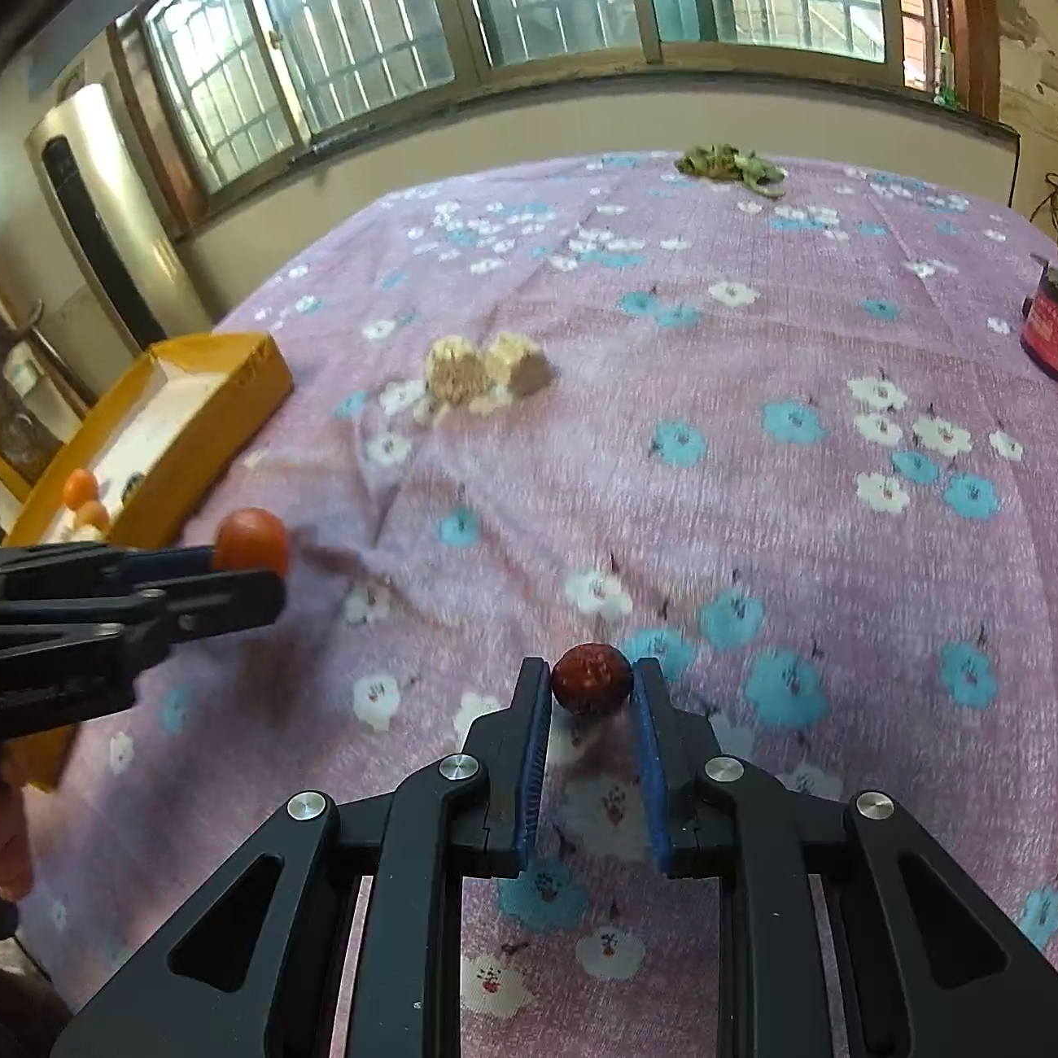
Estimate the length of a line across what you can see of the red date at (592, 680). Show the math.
Physical span ~ 1.9 cm
Opposite edges: (592, 642), (592, 715)
Apparent span = 715 - 642 = 73 px
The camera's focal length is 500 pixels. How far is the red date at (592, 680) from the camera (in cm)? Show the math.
Depth = focal length * physical span / apparent span = 500 * 1.9 / 73 = 13.0 cm
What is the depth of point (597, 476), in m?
0.179
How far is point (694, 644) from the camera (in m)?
0.138
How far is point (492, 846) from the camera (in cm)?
6.2
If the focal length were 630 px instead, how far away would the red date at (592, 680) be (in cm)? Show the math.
Depth = focal length * physical span / apparent span = 630 * 1.9 / 73 = 16.4 cm
